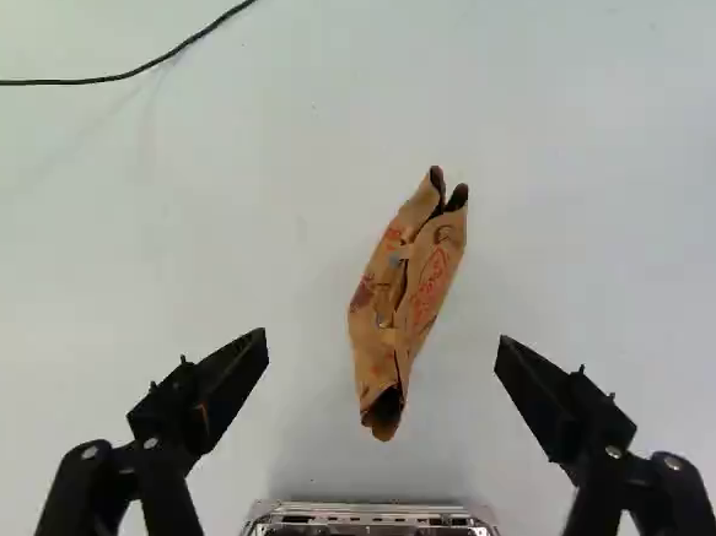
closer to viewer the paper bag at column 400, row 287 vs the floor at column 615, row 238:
The paper bag.
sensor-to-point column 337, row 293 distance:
29.2 in.
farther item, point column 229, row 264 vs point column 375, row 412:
Point column 229, row 264.
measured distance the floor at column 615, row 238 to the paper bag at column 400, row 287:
26.2 in.
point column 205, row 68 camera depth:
30.2 in.
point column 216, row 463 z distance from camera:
29.8 in.
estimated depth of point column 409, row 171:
28.7 in.
